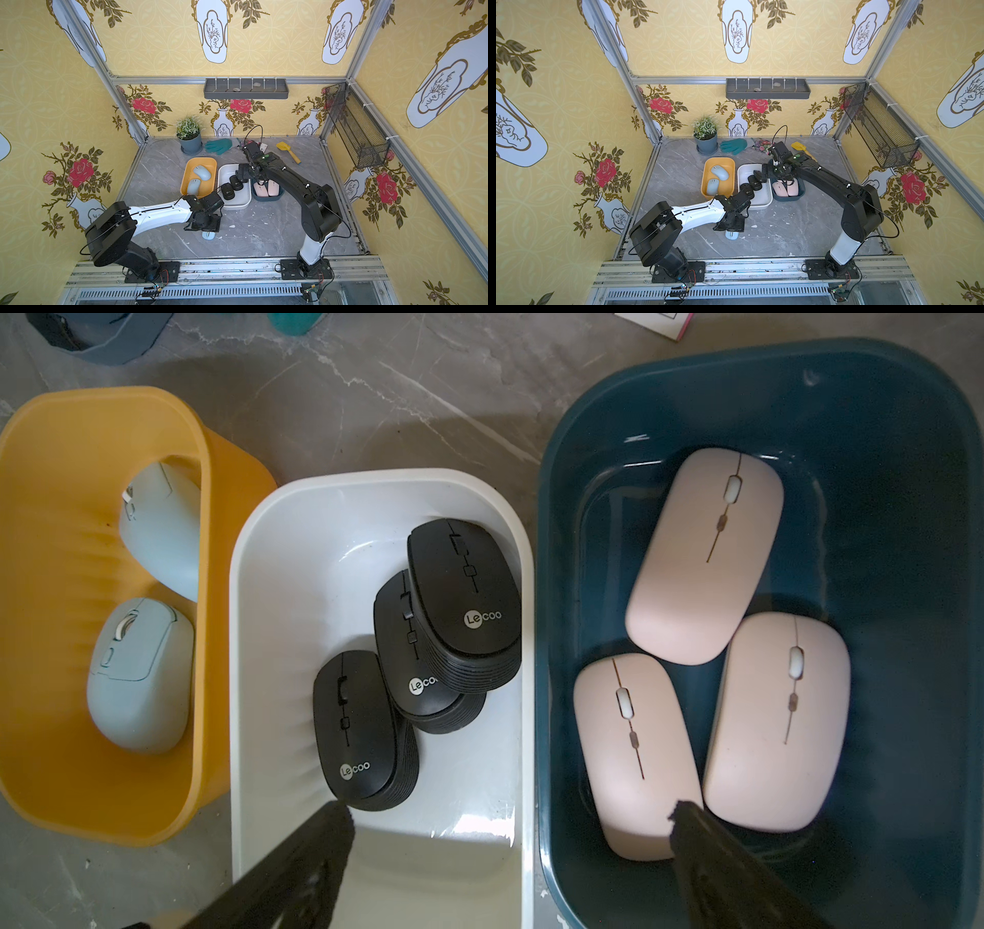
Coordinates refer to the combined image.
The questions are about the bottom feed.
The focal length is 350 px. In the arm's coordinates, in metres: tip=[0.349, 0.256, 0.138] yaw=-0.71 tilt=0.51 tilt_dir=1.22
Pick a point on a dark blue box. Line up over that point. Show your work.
Dark blue box: pixel (905, 581)
Going straight down, the gripper lands at: (526, 743)
Error right in the image ≈ 0.163 m
Error up in the image ≈ 0.070 m
Image right, in the arm's axes = (cos(yaw), sin(yaw)) = (cos(-0.71), sin(-0.71)) = (0.758, -0.652)
Image up, in the arm's axes = (-sin(yaw), cos(yaw)) = (0.652, 0.758)
Move = error right * image right + error up * image up = 0.163 * (0.758, -0.652) + 0.070 * (0.652, 0.758) = (0.169, -0.053) m
Target = tip + move = (0.349, 0.256) + (0.169, -0.053) = (0.518, 0.203) m
Distance to move = sqrt(0.169^2 + (-0.053)^2) = 0.177 m
Lined up before moving (within 0.02 m)? 0.177 >= 0.02, so no
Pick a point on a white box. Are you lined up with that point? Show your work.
White box: pixel (252, 612)
Going straight down, the gripper lands at: (526, 743)
Error right in the image ≈ -0.154 m
Error up in the image ≈ 0.055 m
Image right, in the arm's axes = (cos(yaw), sin(yaw)) = (cos(-0.71), sin(-0.71)) = (0.758, -0.652)
Image up, in the arm's axes = (-sin(yaw), cos(yaw)) = (0.652, 0.758)
Move = error right * image right + error up * image up = -0.154 * (0.758, -0.652) + 0.055 * (0.652, 0.758) = (-0.081, 0.142) m
Target = tip + move = (0.349, 0.256) + (-0.081, 0.142) = (0.268, 0.398) m
Distance to move = sqrt((-0.081)^2 + 0.142^2) = 0.163 m
Lined up (within 0.02 m)? 0.163 >= 0.02, so no
